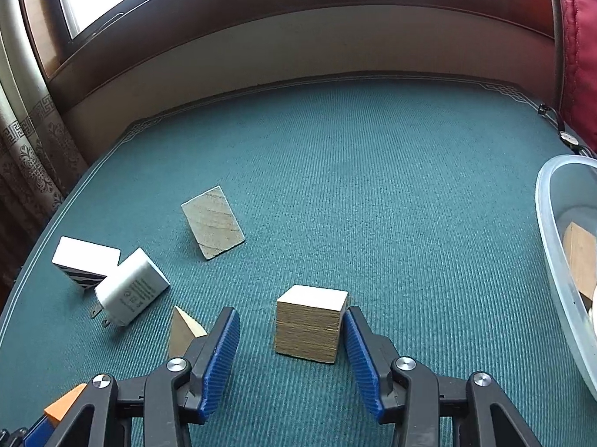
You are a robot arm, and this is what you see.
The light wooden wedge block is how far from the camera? 113 mm
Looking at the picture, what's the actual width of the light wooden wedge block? 30 mm
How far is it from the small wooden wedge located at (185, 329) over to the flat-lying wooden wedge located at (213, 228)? 77 mm
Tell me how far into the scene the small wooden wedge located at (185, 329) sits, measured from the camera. 114 mm
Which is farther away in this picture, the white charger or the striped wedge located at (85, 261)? the striped wedge
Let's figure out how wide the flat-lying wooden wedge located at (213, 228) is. 31 mm
